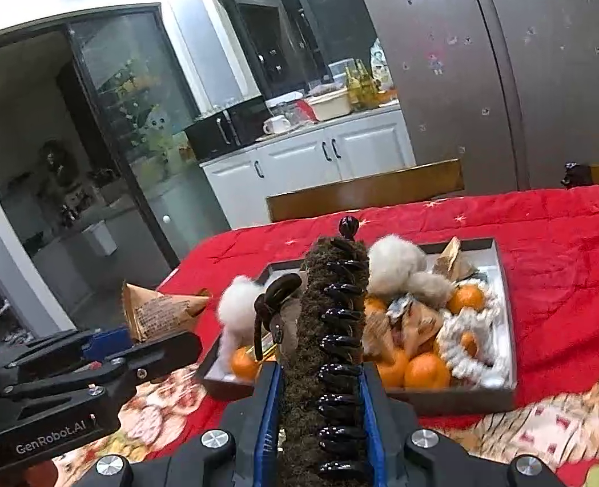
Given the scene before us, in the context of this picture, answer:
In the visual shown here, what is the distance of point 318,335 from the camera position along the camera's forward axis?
4.40 inches

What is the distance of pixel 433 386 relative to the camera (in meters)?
0.236

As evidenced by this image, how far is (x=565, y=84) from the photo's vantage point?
0.847m

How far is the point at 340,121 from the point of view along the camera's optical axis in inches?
67.15

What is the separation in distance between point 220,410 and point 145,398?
5.16 inches

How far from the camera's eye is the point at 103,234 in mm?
2577

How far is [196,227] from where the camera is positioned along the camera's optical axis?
2250mm

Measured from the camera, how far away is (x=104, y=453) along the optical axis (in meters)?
0.320

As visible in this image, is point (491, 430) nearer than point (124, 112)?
Yes

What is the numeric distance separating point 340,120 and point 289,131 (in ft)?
0.982

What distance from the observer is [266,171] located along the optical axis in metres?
1.997

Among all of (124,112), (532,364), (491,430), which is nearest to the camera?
(491,430)

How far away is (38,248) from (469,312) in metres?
3.877

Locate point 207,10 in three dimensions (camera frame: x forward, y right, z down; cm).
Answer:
(192.5, -62.6, -157.7)

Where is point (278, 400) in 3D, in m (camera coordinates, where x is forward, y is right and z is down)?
(0.098, -0.007, 0.047)

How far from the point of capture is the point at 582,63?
773 millimetres

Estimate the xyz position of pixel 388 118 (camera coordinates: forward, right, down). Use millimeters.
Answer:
(1597, 418, -613)

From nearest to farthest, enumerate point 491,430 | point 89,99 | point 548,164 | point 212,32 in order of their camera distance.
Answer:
point 491,430, point 548,164, point 89,99, point 212,32

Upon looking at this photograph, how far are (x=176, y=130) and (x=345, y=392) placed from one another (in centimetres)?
234.8

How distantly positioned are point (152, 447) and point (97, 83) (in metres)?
1.999

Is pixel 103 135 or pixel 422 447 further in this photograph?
pixel 103 135

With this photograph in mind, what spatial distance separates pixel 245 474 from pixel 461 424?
8.89 inches

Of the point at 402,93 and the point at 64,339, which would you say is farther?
the point at 402,93
